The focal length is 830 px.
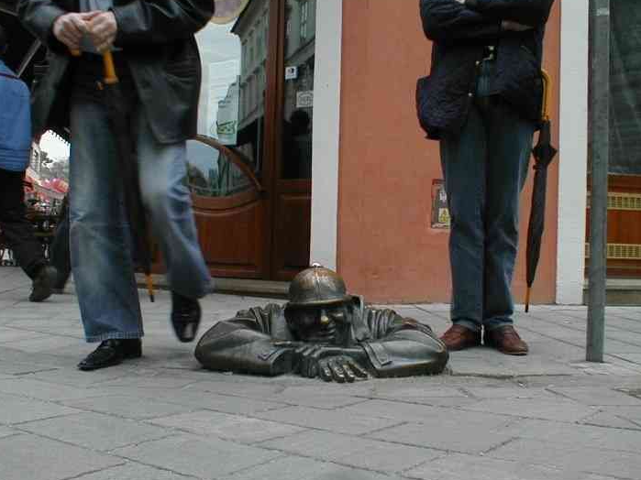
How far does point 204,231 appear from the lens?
7.14 m

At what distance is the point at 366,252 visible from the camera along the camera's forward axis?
598cm

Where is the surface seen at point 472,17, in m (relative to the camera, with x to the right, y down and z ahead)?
(0.70, -1.02, 3.81)

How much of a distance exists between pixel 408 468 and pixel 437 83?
240 centimetres

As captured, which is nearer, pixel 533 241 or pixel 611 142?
pixel 533 241

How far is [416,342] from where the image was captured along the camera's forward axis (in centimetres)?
334

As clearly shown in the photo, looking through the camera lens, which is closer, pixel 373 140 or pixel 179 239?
pixel 179 239

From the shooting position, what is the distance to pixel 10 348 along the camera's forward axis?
3.89m

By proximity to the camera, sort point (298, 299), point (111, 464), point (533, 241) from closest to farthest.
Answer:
point (111, 464)
point (298, 299)
point (533, 241)

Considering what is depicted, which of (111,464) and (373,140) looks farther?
(373,140)

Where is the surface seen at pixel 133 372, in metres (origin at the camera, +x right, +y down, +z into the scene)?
(-0.75, 0.53, 3.32)

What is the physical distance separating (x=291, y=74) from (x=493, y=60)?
3.15 meters

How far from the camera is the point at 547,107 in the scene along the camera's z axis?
400 centimetres

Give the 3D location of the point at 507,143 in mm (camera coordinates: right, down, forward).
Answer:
(901, -466, 3996)

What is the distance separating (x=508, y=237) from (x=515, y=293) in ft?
7.00

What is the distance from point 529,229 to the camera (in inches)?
161

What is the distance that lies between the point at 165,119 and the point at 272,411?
1.21 meters

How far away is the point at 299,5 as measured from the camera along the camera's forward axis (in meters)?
6.81

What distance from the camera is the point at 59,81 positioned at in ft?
10.8

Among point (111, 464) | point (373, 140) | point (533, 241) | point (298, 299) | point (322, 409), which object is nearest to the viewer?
point (111, 464)

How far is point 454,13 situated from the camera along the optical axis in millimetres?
3828

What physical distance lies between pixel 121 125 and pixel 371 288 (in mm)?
3090

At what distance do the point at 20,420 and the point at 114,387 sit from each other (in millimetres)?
582
